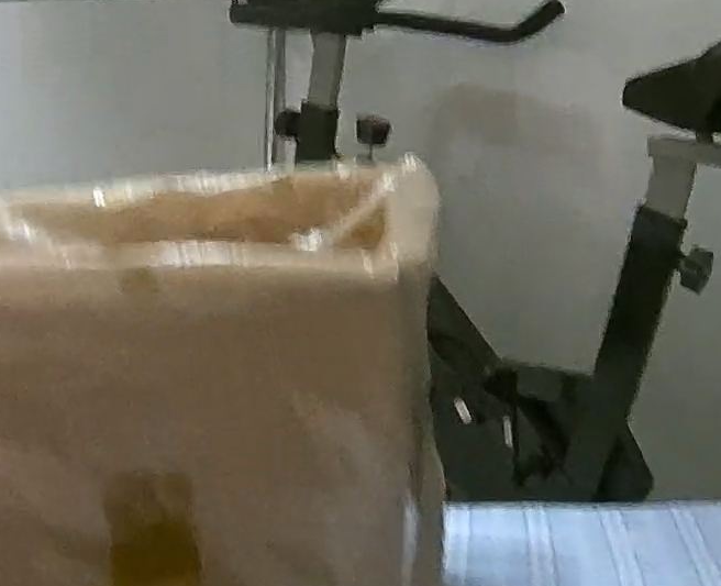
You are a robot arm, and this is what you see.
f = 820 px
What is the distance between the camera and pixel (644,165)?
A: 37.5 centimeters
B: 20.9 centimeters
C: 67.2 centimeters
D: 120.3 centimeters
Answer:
D
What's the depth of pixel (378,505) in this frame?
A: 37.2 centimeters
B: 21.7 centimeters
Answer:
B
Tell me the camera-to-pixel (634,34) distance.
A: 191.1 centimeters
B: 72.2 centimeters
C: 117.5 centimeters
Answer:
C
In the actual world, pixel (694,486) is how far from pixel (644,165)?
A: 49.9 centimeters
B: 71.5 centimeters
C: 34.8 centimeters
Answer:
A
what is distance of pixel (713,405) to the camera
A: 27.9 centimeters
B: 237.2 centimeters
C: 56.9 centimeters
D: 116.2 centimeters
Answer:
D
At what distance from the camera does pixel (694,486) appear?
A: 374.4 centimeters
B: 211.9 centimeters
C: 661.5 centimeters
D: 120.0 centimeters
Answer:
D
